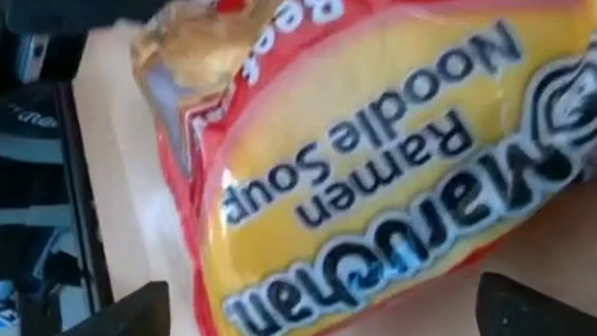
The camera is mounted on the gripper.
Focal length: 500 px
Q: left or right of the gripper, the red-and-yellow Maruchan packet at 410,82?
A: right
